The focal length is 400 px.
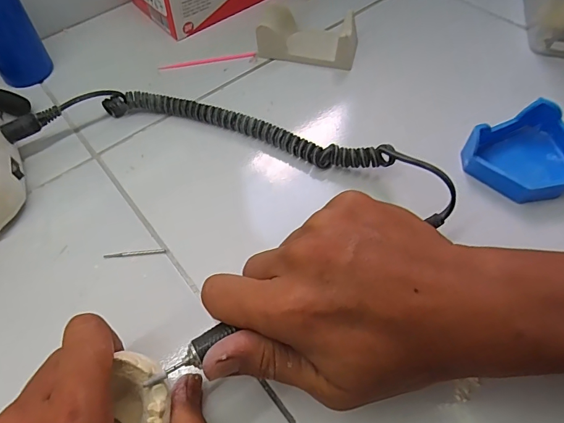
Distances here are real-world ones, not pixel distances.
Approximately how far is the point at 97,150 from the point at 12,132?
0.064 m

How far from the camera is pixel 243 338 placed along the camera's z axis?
19.6 centimetres

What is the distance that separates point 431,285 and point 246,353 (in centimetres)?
9.2

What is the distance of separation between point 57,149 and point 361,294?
0.928 ft

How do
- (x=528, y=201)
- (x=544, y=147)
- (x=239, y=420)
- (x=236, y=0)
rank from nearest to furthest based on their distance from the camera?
(x=239, y=420)
(x=528, y=201)
(x=544, y=147)
(x=236, y=0)

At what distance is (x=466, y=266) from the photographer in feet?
0.668

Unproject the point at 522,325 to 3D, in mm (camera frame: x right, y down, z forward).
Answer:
(105, 50, 189)

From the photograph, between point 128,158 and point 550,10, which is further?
point 550,10

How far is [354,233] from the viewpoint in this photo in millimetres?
204

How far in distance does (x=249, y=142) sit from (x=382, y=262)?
0.576 feet

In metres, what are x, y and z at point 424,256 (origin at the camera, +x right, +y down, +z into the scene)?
(0.068, 0.022, 0.203)

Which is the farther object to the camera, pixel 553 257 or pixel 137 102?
pixel 137 102

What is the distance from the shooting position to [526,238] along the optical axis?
29.5cm

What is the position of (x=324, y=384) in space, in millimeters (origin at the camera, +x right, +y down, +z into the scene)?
(19, 81, 194)

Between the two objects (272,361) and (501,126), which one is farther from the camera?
(501,126)

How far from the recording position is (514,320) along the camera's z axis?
0.190 meters

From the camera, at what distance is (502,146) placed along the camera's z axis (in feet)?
1.062

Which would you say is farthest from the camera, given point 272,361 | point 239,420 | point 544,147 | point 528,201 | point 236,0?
point 236,0

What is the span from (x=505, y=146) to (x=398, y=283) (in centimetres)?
19.4

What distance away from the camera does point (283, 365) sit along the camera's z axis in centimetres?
19.6

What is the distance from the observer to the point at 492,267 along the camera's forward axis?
8.04 inches

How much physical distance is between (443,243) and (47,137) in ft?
1.046

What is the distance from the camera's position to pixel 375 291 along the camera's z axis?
0.620 ft
